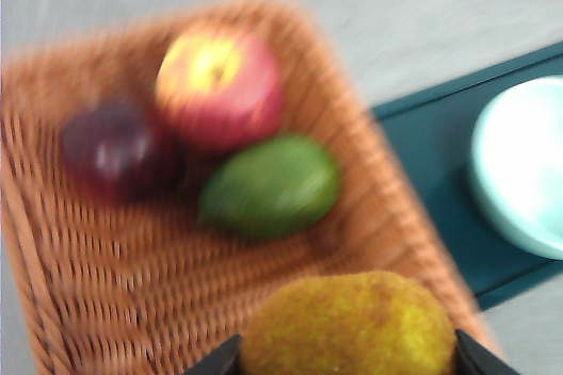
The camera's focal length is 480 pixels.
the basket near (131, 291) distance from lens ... 0.276 m
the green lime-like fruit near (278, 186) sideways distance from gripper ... left by 0.039 m
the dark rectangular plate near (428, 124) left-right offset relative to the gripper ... right by 0.057 m
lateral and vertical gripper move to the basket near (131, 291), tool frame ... left by 0.125 m; down by 0.058 m
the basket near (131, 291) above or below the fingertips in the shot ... above
